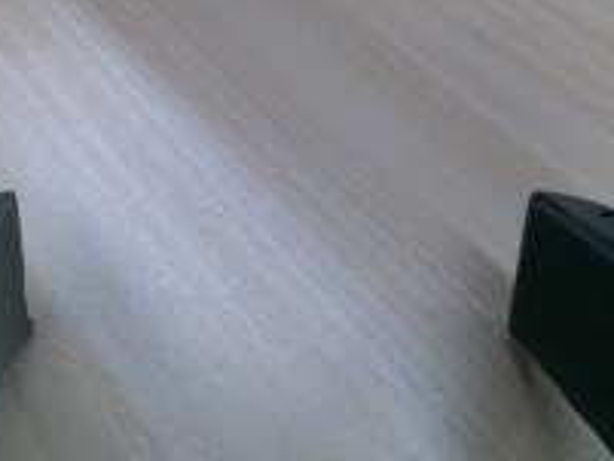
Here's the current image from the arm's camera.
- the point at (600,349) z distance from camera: 8.1 centimetres
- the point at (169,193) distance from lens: 11.5 centimetres
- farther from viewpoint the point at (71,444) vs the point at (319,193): the point at (319,193)
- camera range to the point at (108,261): 10.8 centimetres
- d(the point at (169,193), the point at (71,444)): 4.4 centimetres
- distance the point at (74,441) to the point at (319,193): 5.7 centimetres
